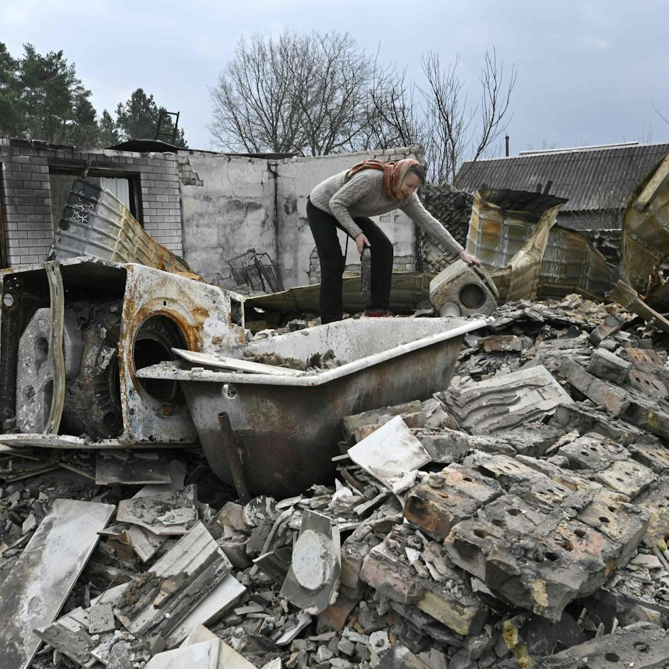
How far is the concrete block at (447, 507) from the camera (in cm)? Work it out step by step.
Opposite edges: (412, 524), (479, 473)
Physical span ≈ 28.8 cm
Span in the image = sqrt((479 - 412)^2 + (524 - 473)^2) = 84 px
Focal length ≈ 660 px
Depth = focal length * physical span / span in the image = 660 * 28.8 / 84 = 226.3 cm
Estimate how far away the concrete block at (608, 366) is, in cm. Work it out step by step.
Opposite edges: (590, 359), (628, 373)
Physical span ≈ 24.9 cm
Span in the image = sqrt((628 - 590)^2 + (373 - 359)^2) = 40 px
Depth = focal length * physical span / span in the image = 660 * 24.9 / 40 = 410.9 cm
